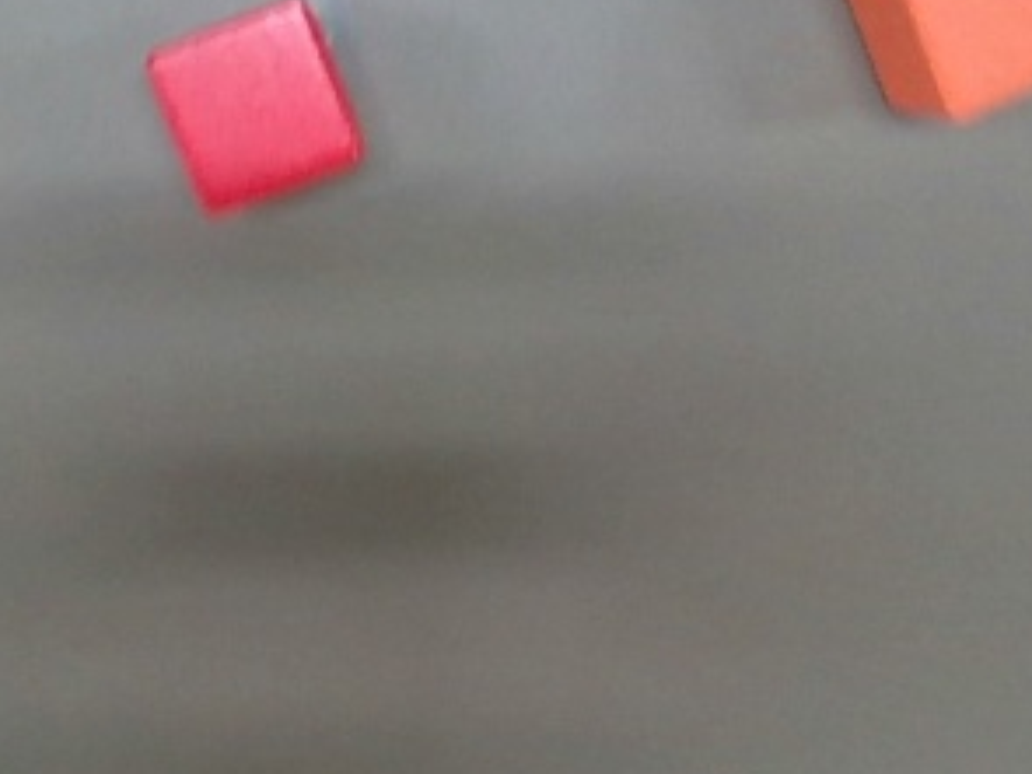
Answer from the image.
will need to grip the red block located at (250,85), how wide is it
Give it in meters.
It's about 0.050 meters across.

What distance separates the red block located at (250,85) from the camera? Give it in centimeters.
Close to 38.6 centimeters.

